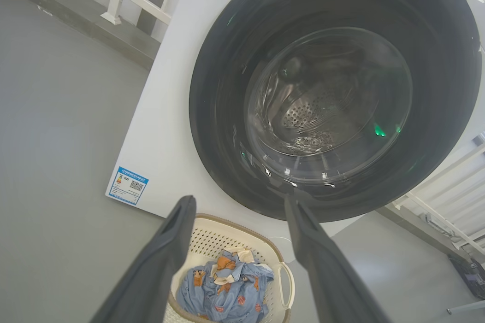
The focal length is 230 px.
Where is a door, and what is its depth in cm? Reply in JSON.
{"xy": [228, 152], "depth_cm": 42.2}
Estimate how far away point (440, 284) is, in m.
1.345
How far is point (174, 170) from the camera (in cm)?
47.8
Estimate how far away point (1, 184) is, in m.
0.434
